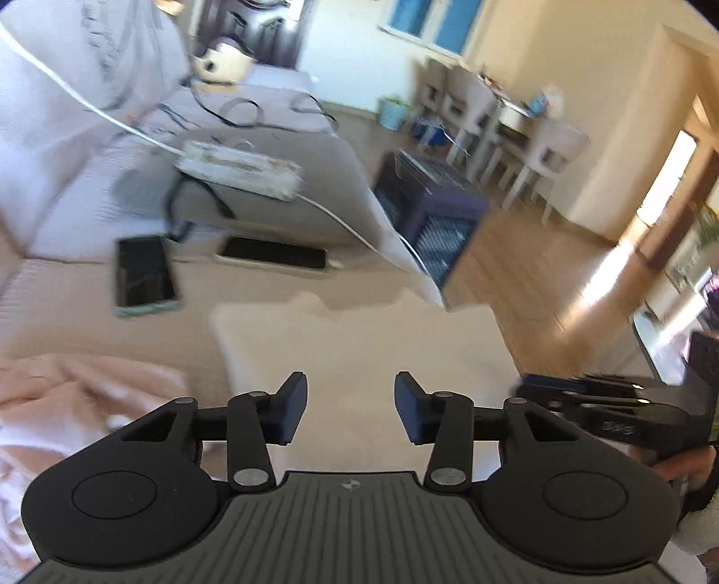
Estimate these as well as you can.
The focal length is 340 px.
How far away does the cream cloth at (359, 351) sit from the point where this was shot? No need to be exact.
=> around 31cm
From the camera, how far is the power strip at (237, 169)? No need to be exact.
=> around 41cm
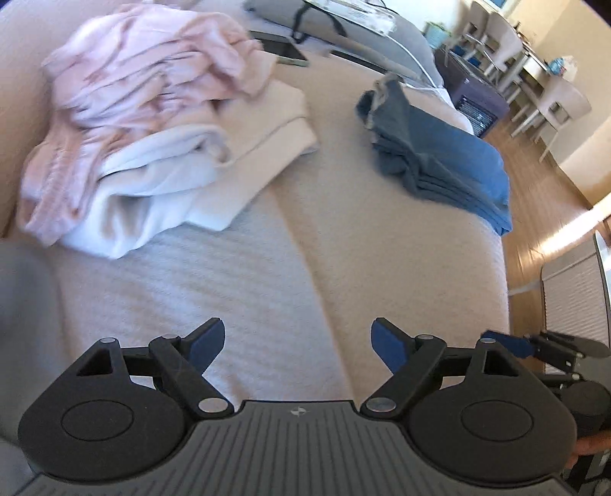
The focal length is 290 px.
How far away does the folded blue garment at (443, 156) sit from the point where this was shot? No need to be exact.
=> around 31cm
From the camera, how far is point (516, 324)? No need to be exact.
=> around 93cm
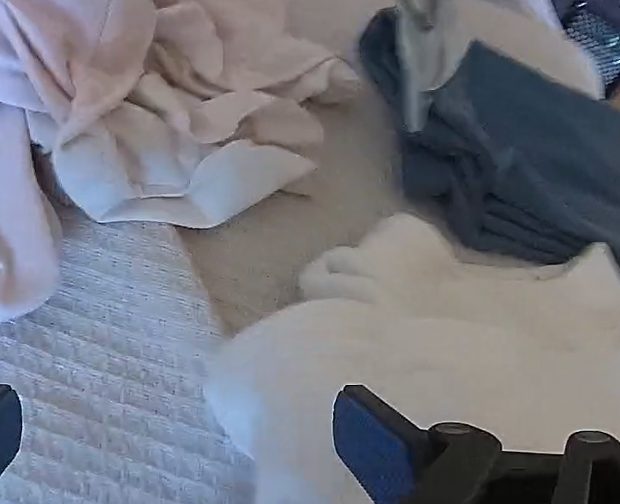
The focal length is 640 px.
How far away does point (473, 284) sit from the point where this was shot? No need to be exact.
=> around 31cm
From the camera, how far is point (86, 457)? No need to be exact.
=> around 21cm
